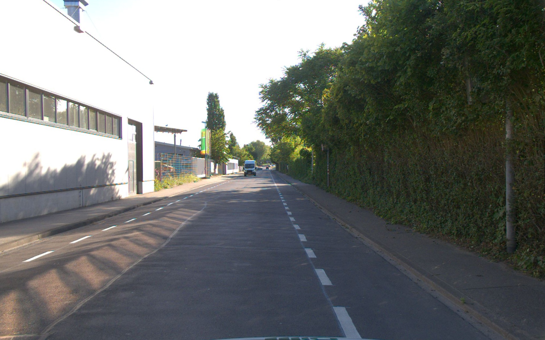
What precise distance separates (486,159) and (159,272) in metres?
5.91

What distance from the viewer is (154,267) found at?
677 centimetres

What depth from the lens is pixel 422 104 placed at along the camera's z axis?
388 inches

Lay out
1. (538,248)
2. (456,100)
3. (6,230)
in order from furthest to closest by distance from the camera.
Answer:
(6,230) → (456,100) → (538,248)

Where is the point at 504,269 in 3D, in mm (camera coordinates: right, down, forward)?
(3232, 1385, 6516)

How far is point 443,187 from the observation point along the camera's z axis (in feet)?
32.6

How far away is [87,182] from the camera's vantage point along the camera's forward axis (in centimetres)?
1974

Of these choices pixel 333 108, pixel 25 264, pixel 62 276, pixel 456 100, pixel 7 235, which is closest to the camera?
pixel 62 276

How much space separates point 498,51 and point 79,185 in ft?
56.2

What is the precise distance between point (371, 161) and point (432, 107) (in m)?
7.00

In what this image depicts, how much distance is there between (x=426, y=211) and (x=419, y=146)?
1.54 m

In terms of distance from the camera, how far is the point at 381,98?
11.2 meters

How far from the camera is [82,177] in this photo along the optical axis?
63.4ft

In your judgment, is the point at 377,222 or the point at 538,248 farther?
the point at 377,222

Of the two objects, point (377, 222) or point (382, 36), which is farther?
point (377, 222)

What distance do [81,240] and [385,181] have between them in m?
9.54

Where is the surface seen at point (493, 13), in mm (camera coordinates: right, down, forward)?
(2731, -1855, 5779)

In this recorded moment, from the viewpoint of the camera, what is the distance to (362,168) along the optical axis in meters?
18.1

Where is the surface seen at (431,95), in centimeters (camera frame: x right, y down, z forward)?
(331, -147, 984)

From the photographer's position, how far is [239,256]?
7519mm

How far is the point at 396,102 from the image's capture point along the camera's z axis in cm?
1092

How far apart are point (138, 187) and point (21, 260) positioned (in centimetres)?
2096
